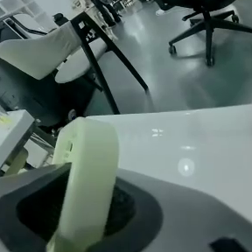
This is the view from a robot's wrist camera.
Q1. How far off is the surface at (x=157, y=130) from whoever took this picture in centimetres?
A1. About 14.3 centimetres.

Q2. How far is the surface at (x=157, y=130) to the surface at (x=55, y=89) in centimetres?
A2. About 93.3 centimetres.

Q3. Please compute the straight-line distance between the surface at (x=134, y=52) and the surface at (x=48, y=119). (in centimetres)
A3. About 115.9 centimetres.

